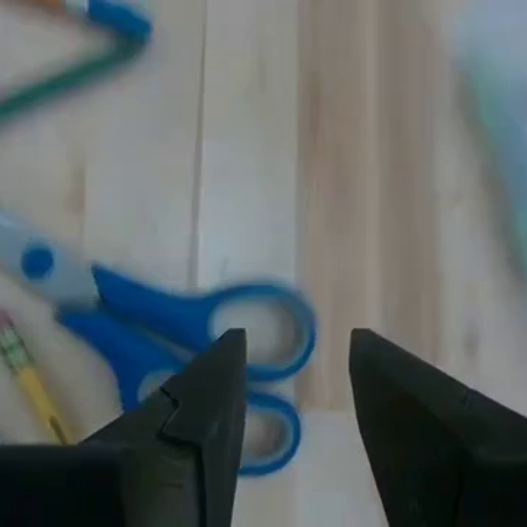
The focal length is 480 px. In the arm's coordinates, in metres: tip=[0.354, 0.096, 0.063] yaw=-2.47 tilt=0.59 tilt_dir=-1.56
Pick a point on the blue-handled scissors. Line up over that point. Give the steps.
Blue-handled scissors: pixel (169, 312)
Spot straight below the gripper: (201, 333)
Offset right in the image: about -0.014 m
Offset up in the image: about 0.008 m
Image right, in the arm's axes = (cos(yaw), sin(yaw)) = (cos(-2.47), sin(-2.47)) = (-0.783, -0.622)
Image up, in the arm's axes = (-sin(yaw), cos(yaw)) = (0.622, -0.783)
Move = offset right * image right + offset up * image up = -0.014 * (-0.783, -0.622) + 0.008 * (0.622, -0.783) = (0.016, 0.002) m
Goal = tip + move = (0.354, 0.096) + (0.016, 0.002) = (0.370, 0.098) m
Length of the move = sqrt(0.016^2 + 0.002^2) = 0.016 m
Lined up to begin with (within 0.02 m)? 0.016 < 0.02, so yes
